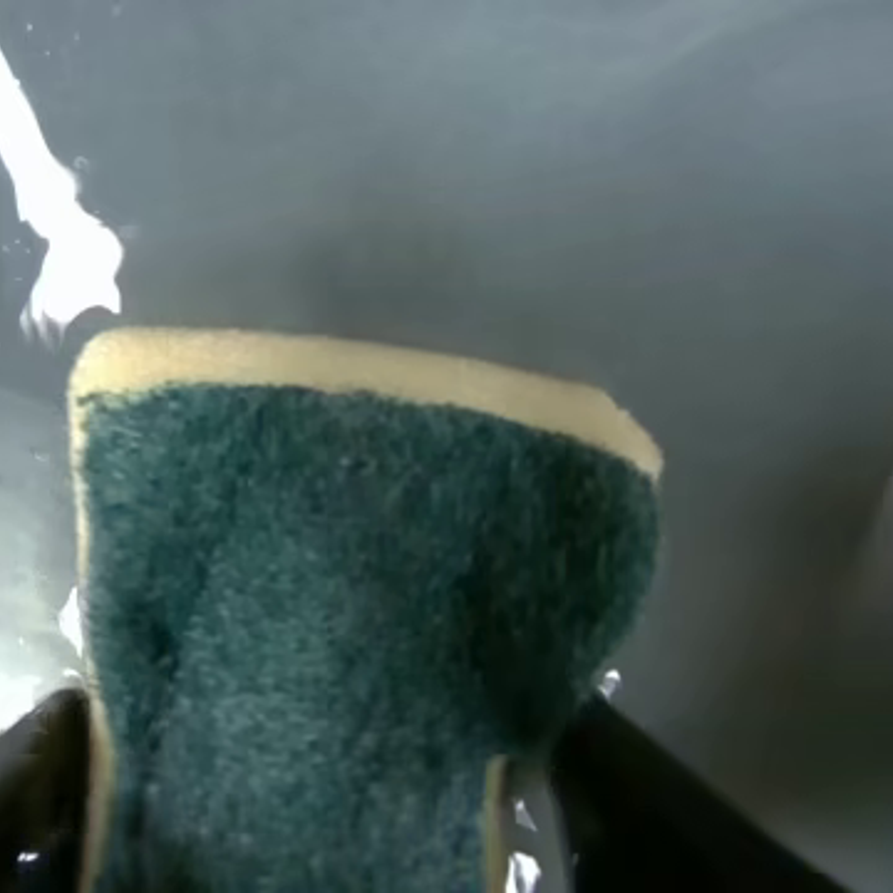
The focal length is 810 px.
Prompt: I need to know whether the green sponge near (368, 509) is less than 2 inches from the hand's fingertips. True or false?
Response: True.

